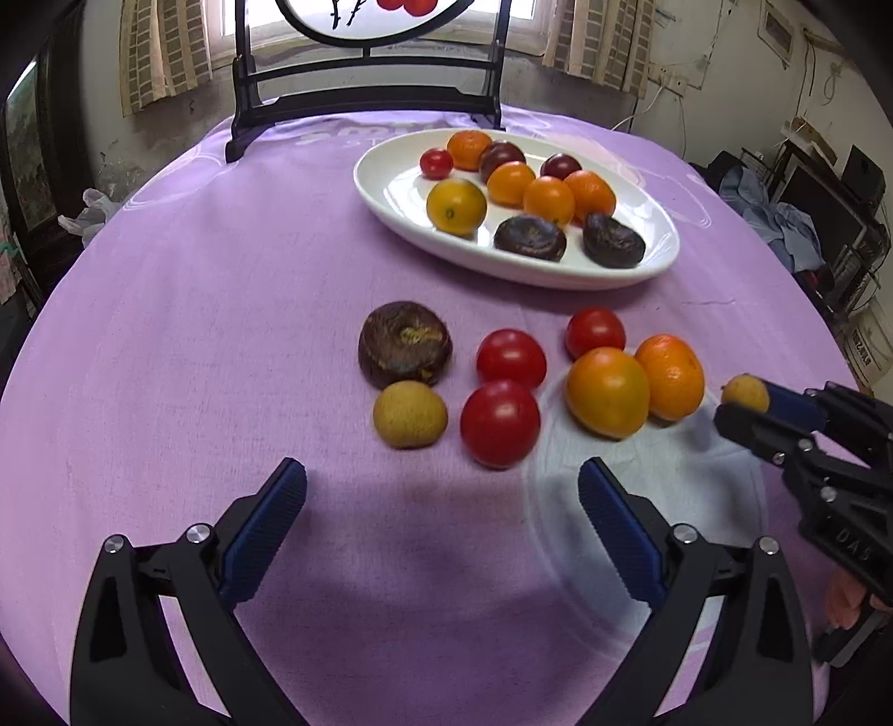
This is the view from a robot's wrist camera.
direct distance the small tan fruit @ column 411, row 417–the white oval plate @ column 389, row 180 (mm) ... 210
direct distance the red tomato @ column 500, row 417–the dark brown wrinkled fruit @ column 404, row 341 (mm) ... 53
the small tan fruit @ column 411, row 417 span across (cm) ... 3
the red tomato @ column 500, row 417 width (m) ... 0.03
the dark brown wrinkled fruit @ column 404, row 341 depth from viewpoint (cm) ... 14
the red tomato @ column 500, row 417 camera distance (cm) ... 12
